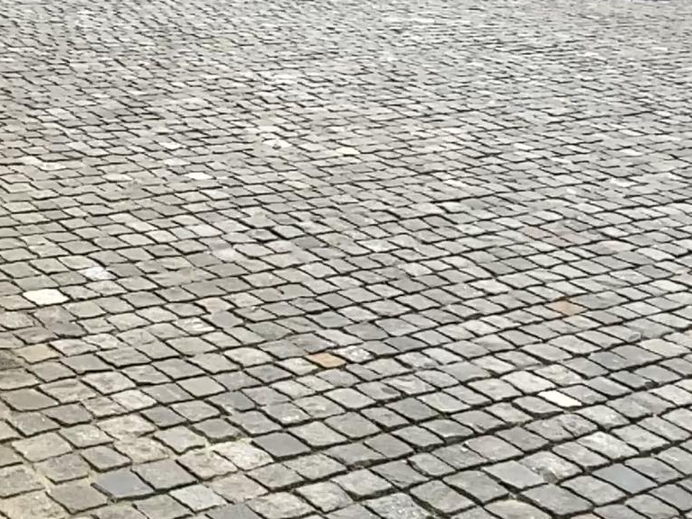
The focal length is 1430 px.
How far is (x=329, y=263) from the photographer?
15.1ft

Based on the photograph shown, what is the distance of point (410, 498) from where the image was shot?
10.2ft

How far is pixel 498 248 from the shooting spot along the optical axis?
496 cm

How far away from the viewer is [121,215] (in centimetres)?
484

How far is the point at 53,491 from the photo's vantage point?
2.91 metres

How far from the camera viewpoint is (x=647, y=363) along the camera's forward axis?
407cm
